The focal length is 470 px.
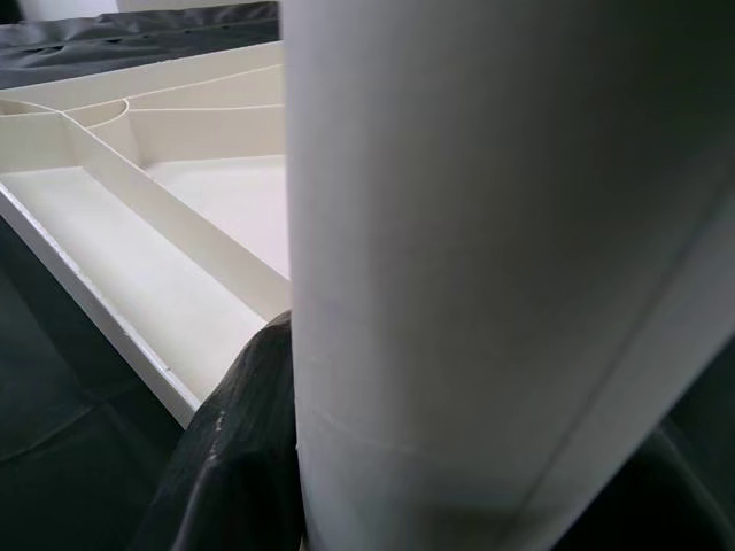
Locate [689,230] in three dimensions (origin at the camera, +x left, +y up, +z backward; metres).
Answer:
(-0.034, 0.005, -0.048)

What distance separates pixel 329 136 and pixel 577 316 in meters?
0.03

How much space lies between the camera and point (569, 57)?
0.04m

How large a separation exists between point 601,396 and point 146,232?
0.625 ft

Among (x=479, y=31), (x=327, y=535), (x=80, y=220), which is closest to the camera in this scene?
(x=479, y=31)

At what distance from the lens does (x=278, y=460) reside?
57 mm

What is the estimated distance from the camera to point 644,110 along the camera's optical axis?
0.04 m

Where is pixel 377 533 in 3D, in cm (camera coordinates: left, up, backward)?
(-0.2, -3.3, -5.8)

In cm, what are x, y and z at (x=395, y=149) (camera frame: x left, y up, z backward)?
(-0.3, 1.2, -4.6)

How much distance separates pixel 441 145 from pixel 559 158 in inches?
0.43

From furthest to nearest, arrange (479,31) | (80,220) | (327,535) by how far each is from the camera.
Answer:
(80,220)
(327,535)
(479,31)

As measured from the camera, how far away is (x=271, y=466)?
0.06 metres

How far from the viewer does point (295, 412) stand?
0.201 feet

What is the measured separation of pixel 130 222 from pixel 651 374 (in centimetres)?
20.8

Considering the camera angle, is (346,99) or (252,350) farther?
(252,350)

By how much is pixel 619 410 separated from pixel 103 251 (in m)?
0.19

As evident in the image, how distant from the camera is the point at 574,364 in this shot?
0.178 feet

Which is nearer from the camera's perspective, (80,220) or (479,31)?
(479,31)

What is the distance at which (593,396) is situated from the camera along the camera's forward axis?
5.8cm

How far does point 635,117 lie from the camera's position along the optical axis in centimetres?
4.0

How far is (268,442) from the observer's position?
0.06 m

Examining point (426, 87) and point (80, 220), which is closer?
point (426, 87)

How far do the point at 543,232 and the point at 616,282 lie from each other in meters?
0.01
